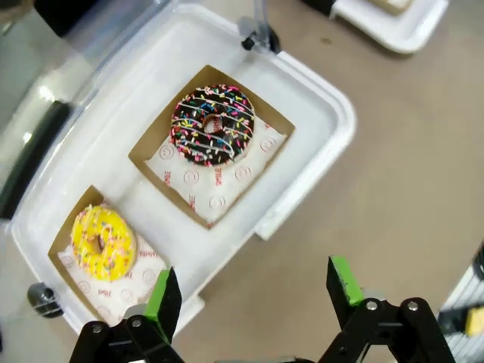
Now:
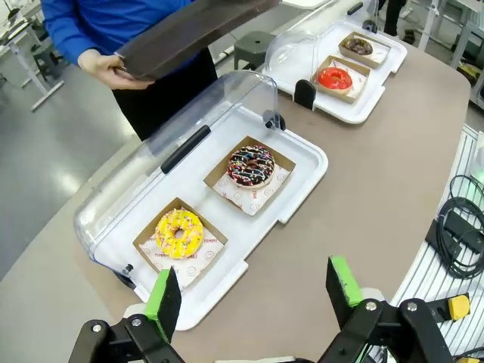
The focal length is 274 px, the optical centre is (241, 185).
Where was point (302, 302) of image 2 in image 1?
[285, 353]
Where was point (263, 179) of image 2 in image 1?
[231, 156]
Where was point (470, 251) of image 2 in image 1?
out of view
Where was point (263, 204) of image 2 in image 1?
[232, 199]
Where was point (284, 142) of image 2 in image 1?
[278, 76]
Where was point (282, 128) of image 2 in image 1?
[274, 51]
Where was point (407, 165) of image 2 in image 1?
[474, 140]
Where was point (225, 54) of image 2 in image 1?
out of view
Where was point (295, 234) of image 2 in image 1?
[284, 253]
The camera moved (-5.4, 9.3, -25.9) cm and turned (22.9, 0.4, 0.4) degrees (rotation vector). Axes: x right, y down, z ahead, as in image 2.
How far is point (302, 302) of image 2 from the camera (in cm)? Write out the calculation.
In image 1: (285, 353)
Lens distortion: too large to triangulate
Estimated depth ~ 44.4 cm
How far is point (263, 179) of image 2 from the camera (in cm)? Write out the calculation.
In image 1: (231, 156)
Lens distortion: small
With the camera's turn undone = (231, 156) rotated by (-22.9, -0.4, -0.4) degrees = (229, 268)
Parallax in y = 268 - 179 = 89 px
Pixels from centre = 268 - 185 = 83 px
Depth = (focal length * move down - pixels from centre * move ahead) / parallax = (274 * 9.3 - 83 * (-25.9)) / 89 = (2548.2 - (-2149.7)) / 89 = 4697.9 / 89 = 52.8 cm
